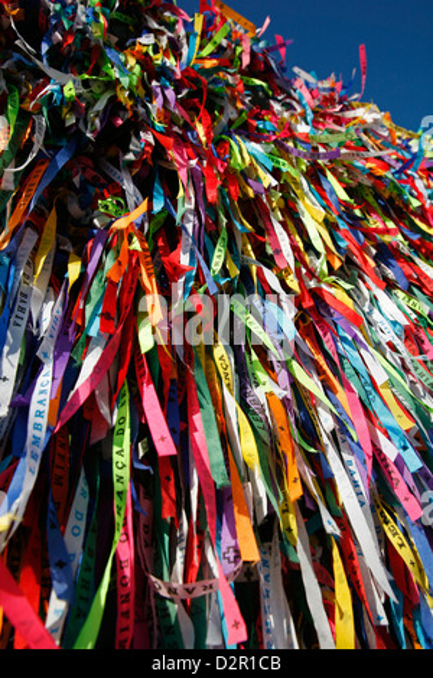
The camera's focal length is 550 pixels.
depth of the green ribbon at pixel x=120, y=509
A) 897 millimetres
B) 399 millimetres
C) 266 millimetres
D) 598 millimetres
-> B
